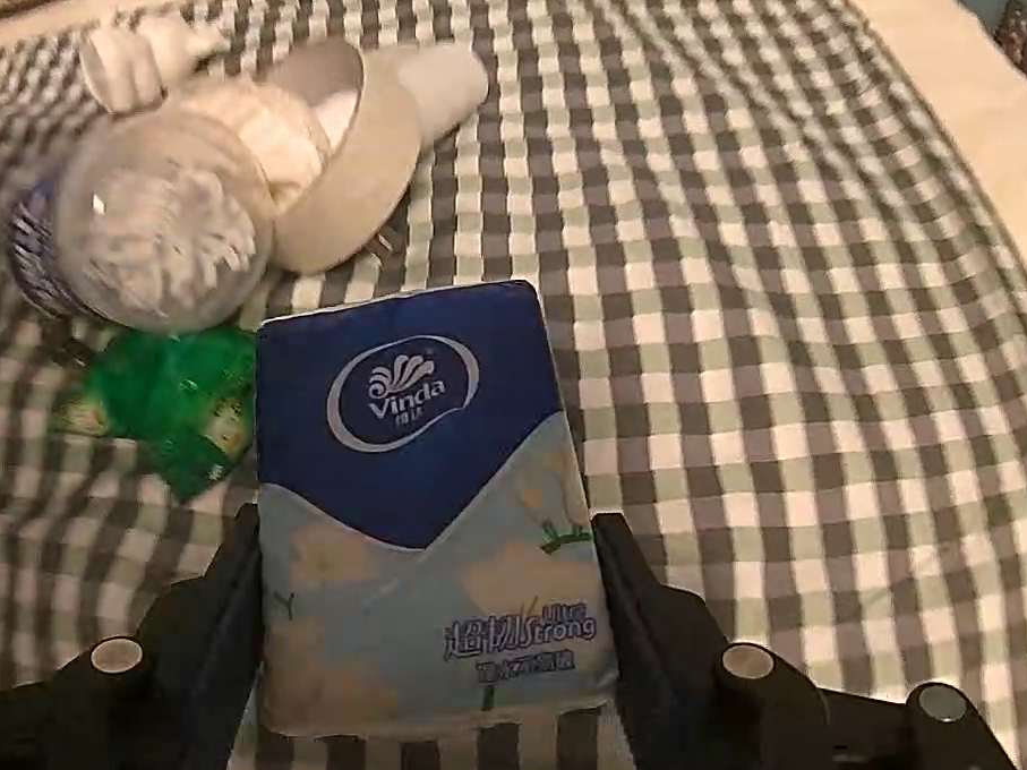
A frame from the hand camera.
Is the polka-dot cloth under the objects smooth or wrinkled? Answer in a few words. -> It's checked, not polka-dot, and slightly wrinkled.
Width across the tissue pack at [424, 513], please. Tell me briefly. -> Maybe 5.0 cm.
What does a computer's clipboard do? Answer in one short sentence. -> It temporarily holds things you copy or cut so you can paste them elsewhere.
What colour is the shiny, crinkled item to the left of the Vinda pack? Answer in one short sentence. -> The shiny, crinkled item is green.
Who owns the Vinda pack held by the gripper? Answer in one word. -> Unknown.
